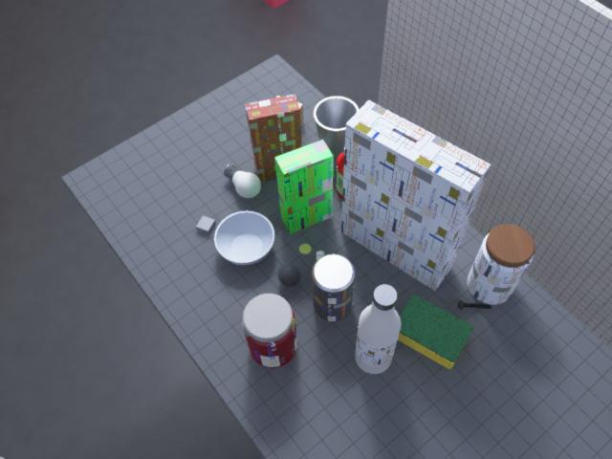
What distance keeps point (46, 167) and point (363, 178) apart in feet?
5.915

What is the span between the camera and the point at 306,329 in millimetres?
1005

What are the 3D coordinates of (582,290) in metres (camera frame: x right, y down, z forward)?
(0.702, 0.154, 1.525)

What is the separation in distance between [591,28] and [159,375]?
1512mm

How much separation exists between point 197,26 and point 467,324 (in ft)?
7.279

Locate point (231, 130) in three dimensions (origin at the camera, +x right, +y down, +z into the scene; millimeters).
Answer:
(-153, -204, 1238)

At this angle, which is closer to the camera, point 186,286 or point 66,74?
point 186,286

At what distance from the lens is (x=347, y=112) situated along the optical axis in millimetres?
1152

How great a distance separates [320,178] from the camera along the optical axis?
1001 mm

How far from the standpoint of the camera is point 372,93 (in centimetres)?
249.9

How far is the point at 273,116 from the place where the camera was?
1.020 m

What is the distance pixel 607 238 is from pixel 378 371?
0.720m

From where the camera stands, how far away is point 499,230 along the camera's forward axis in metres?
0.926

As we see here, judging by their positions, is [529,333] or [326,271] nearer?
[326,271]

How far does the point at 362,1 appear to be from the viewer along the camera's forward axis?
2805 millimetres

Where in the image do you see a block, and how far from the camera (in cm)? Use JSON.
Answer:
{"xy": [206, 225], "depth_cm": 110.2}

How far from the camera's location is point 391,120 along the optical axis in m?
0.852

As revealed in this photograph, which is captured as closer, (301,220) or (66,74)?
(301,220)
